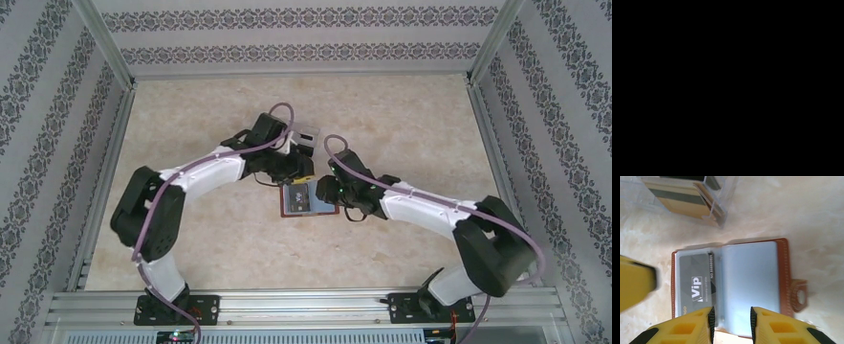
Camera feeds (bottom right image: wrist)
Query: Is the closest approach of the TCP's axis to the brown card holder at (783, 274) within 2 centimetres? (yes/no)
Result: no
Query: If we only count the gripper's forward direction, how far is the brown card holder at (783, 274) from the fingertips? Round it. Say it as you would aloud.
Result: four centimetres
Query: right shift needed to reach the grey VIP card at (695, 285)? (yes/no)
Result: no
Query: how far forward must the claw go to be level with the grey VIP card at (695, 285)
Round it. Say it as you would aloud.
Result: seven centimetres
